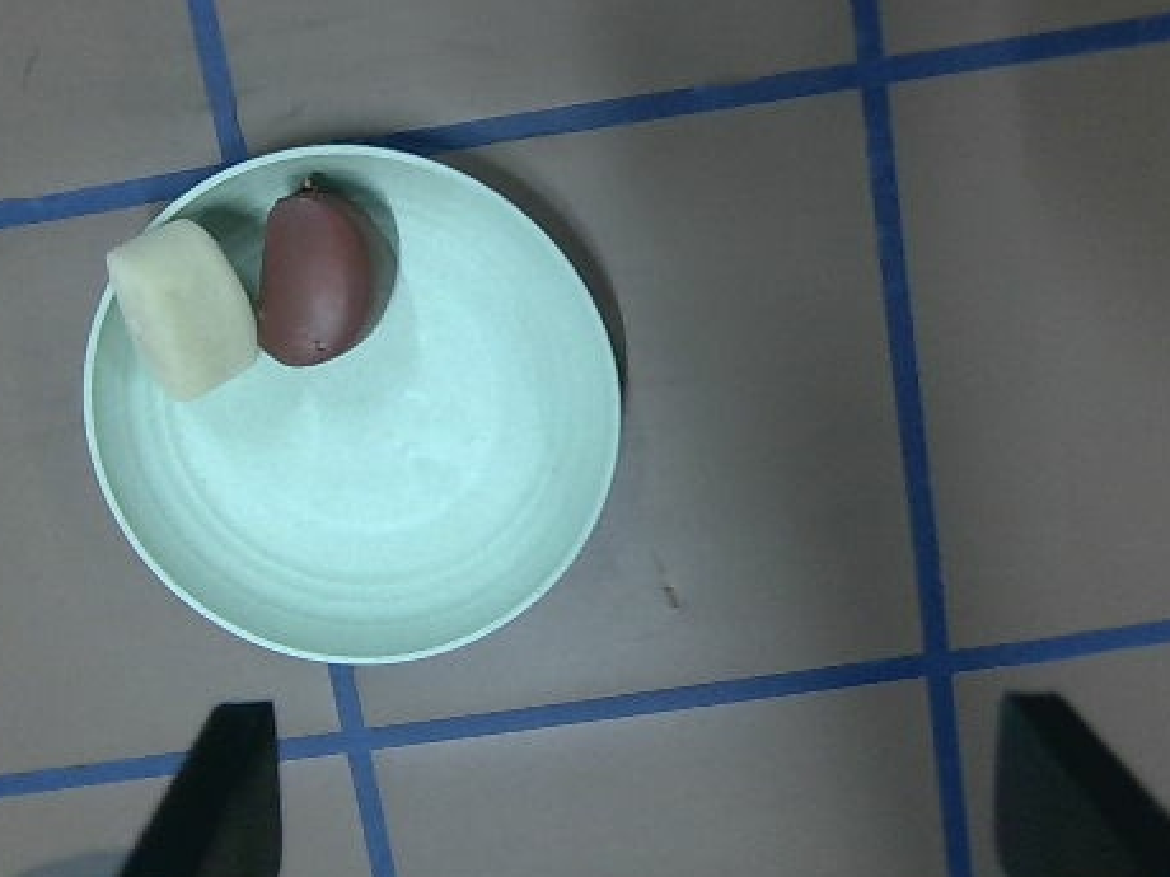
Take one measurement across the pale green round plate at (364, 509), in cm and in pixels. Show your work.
Actual size ~ 20.1 cm
Edges: (85, 404), (619, 404)
Size in the image = 619 - 85 = 534 px
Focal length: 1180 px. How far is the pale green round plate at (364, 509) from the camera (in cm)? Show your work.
Depth = focal length * actual size / size in the image = 1180 * 20.1 / 534 = 44.4 cm
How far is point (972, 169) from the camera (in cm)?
44.7
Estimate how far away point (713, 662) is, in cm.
48.5
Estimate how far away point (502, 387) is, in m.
0.463
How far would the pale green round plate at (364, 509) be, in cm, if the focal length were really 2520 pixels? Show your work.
Depth = focal length * actual size / size in the image = 2520 * 20.1 / 534 = 94.9 cm
